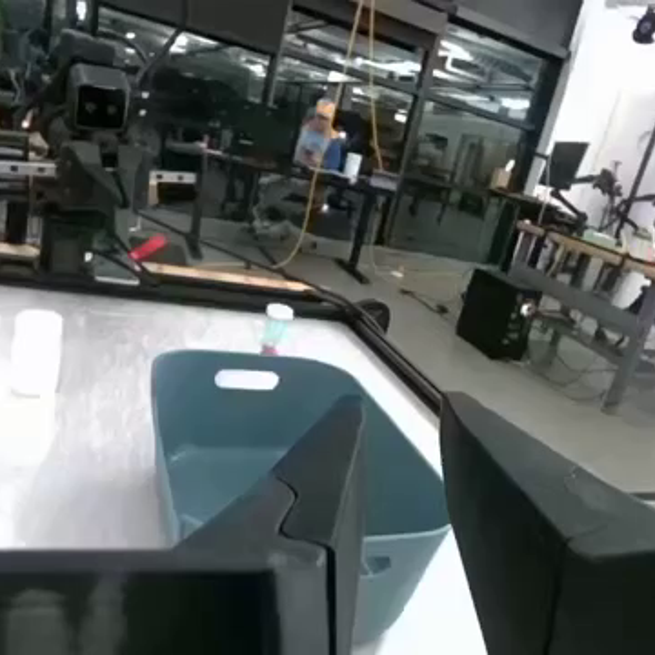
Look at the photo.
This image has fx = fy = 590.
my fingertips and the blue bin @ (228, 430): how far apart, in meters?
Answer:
0.340 meters
